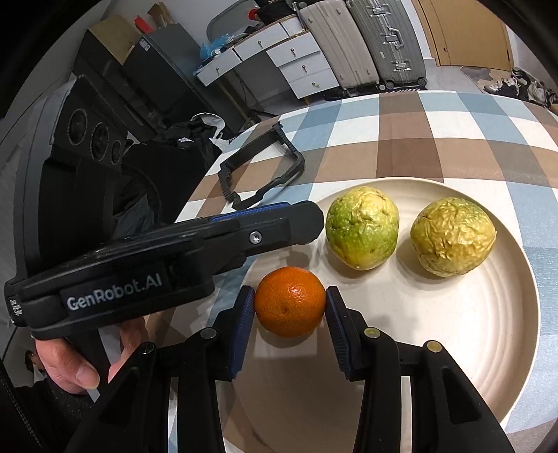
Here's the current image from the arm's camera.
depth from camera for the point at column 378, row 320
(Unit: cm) ~13.7 cm
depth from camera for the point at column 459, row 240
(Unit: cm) ~9.1 cm
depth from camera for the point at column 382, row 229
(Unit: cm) ~12.2 cm
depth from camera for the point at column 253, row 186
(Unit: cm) ~31.4 cm
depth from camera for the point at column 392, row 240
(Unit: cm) ~12.6 cm
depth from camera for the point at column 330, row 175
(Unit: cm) ~24.5 cm
